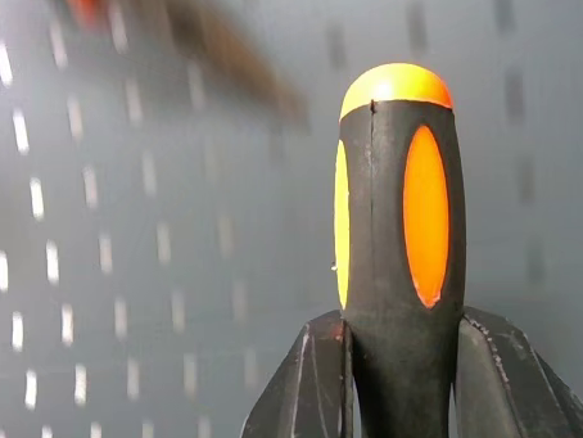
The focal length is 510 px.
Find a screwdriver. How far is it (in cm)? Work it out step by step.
Pixel: (400, 184)
Endpoints: (341, 312), (461, 309)
Span in pixels = sqrt((461 - 341)^2 + (312 - 309)^2) = 120 px
Physical span: about 2.1 cm
Depth = focal length * physical span / span in pixels = 510 * 2.1 / 120 = 8.9 cm
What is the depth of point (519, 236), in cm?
15.4
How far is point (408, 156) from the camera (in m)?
0.09
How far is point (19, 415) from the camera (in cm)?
16.5
